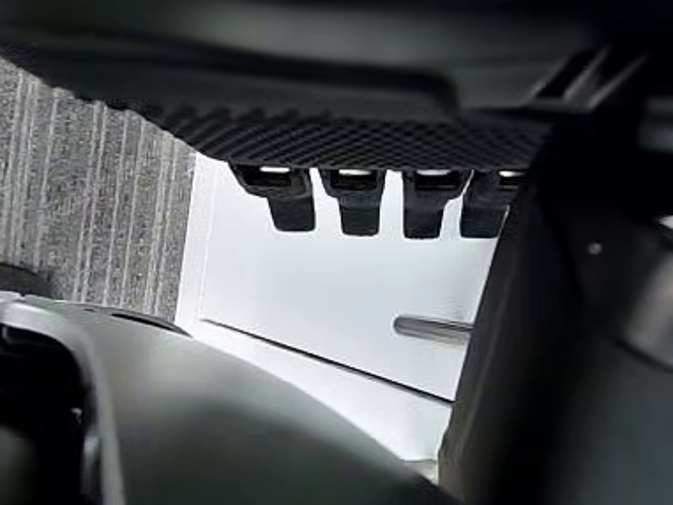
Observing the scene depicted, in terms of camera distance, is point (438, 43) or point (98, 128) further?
point (98, 128)

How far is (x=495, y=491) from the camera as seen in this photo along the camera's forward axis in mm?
54

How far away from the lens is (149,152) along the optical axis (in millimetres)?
639

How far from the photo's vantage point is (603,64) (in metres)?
0.048

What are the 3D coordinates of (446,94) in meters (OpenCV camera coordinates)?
(0.011, -0.016, 0.056)

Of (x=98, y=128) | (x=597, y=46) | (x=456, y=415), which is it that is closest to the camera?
(x=597, y=46)

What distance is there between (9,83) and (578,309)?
654mm

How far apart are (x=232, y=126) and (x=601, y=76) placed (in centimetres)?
5.2

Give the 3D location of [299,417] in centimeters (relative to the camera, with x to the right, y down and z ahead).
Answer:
(-0.5, 2.3, 7.2)

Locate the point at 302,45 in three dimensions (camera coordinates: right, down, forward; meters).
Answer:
(-0.003, -0.018, 0.050)

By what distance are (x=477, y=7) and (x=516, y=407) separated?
3.7cm

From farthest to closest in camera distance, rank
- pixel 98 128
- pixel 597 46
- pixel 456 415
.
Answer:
pixel 98 128
pixel 456 415
pixel 597 46

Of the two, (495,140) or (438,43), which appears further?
(495,140)

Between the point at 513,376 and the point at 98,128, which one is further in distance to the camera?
the point at 98,128

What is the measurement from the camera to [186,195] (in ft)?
2.152

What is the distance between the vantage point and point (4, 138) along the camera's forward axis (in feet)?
1.900

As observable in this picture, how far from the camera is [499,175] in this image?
11.7 centimetres

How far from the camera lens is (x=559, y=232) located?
0.045 m

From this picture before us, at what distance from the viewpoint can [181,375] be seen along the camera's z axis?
0.075 meters

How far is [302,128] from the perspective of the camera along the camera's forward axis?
0.080m

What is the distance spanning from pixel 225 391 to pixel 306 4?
0.050 metres

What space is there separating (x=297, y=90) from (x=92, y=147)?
61.5 centimetres

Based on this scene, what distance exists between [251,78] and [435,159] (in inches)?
1.47
